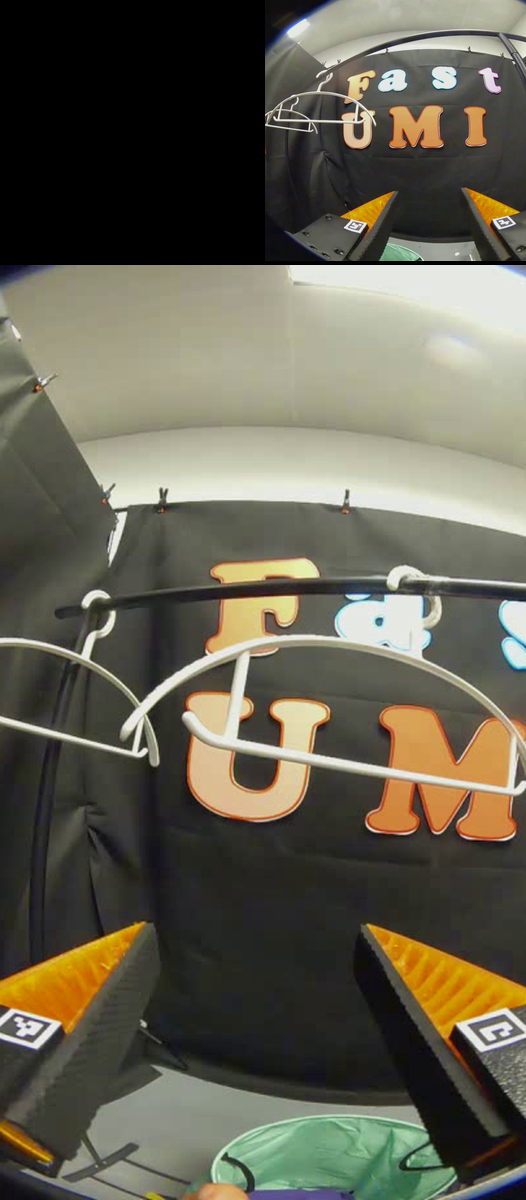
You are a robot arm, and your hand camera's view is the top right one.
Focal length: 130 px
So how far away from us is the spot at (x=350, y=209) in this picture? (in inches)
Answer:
41.2 in
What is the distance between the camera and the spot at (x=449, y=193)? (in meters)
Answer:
0.760 m
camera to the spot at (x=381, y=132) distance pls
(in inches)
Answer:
37.1 in
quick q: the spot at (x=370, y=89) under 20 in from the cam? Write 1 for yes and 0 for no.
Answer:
0
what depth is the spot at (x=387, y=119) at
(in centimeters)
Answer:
93.8 cm
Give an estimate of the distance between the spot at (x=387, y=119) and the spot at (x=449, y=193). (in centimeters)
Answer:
75.9 cm
